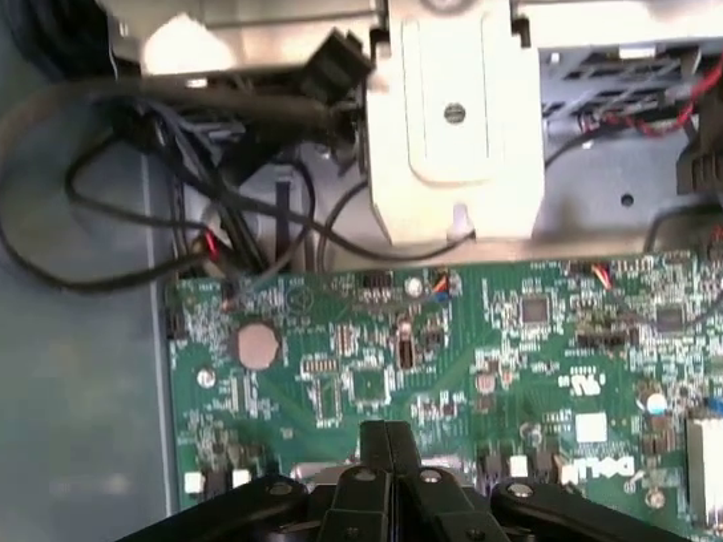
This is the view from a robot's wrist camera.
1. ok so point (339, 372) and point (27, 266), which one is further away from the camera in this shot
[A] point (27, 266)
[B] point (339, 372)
[B]
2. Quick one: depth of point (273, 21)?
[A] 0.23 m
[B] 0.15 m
[B]
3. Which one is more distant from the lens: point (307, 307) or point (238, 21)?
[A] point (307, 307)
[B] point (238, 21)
[A]
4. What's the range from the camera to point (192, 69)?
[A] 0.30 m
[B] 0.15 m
[B]
